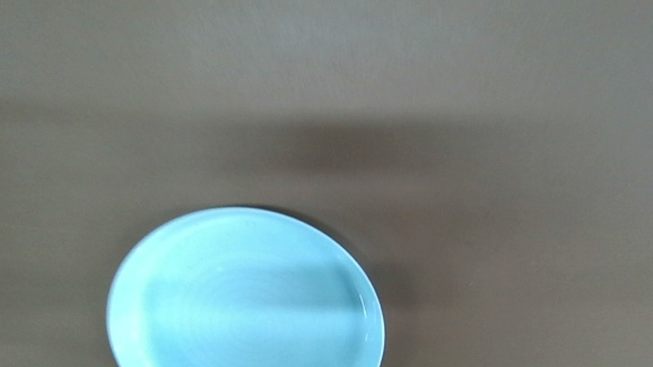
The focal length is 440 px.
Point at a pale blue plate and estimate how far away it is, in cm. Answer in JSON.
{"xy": [240, 308], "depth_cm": 30.7}
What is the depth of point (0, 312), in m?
0.308
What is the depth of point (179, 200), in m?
0.280
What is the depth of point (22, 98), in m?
0.257
